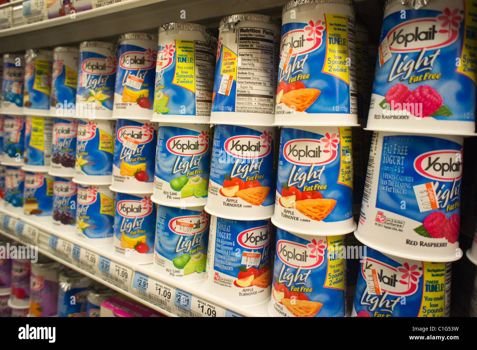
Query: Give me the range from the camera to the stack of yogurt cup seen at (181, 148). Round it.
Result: 41 centimetres
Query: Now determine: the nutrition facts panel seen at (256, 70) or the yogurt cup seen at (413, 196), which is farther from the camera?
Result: The nutrition facts panel
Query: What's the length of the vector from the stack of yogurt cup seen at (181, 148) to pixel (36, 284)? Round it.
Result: 37 centimetres
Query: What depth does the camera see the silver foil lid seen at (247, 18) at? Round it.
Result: 36 centimetres
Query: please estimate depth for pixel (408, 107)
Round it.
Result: 29 centimetres
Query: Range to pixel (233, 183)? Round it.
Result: 37 centimetres
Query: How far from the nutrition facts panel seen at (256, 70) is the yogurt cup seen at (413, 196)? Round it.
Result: 18 centimetres
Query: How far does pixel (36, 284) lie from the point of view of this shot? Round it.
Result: 59 centimetres
